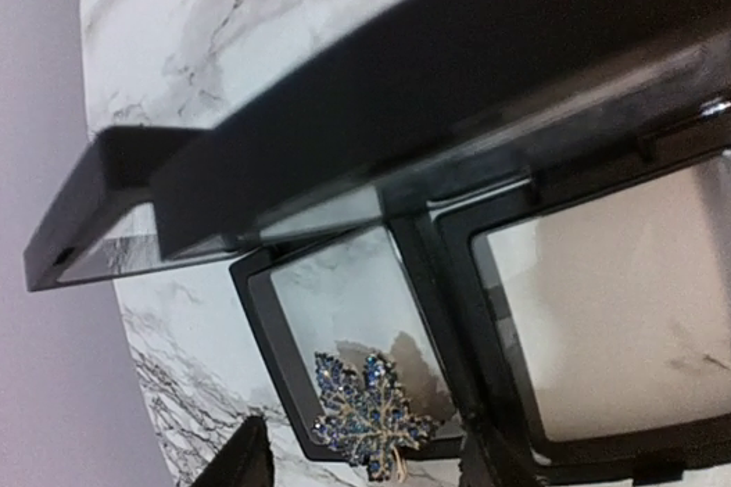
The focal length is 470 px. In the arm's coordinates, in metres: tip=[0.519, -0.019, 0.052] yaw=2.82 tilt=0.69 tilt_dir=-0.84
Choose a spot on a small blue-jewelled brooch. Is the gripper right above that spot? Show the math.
Small blue-jewelled brooch: at (366, 423)
Spot straight below the gripper: (405, 408)
Error right in the picture ~ -0.011 m
Error up in the picture ~ -0.008 m
Picture right, in the arm's axes = (cos(yaw), sin(yaw)) = (cos(2.82), sin(2.82)) = (-0.949, 0.316)
Picture up, in the arm's axes = (-sin(yaw), cos(yaw)) = (-0.316, -0.949)
Move = error right * picture right + error up * picture up = -0.011 * (-0.949, 0.316) + (-0.008) * (-0.316, -0.949) = (0.013, 0.004) m
Goal = tip + move = (0.519, -0.019) + (0.013, 0.004) = (0.532, -0.015) m
Length of the move = sqrt(0.013**2 + 0.004**2) = 0.014 m
Lined up (within 0.02 m)? 0.014 < 0.02, so yes
